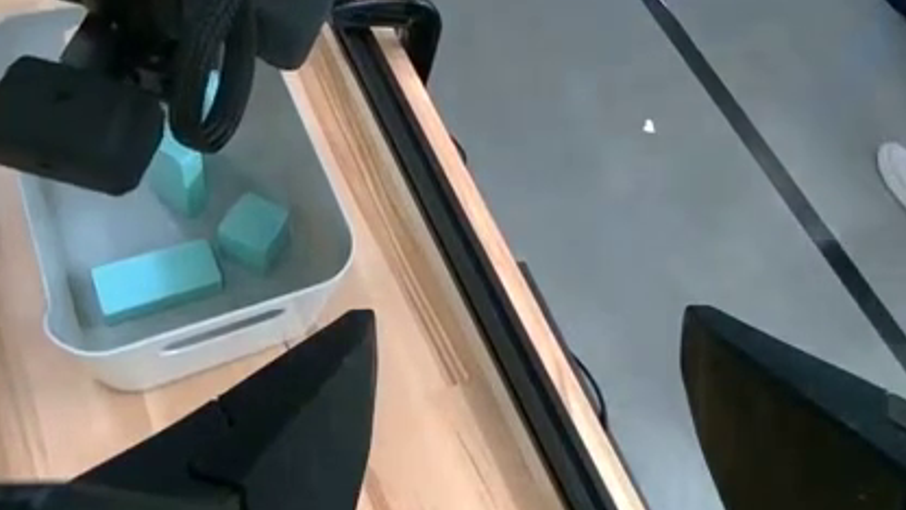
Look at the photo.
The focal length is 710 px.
For someone facing the lens head-on, which arm, right or left, could reach the cyan block seen at column 160, row 280 without crossing their body? right
Taking min over x of the image's centre point and the blue block seen at column 179, row 173, which would be picked, the object or the centre? the object
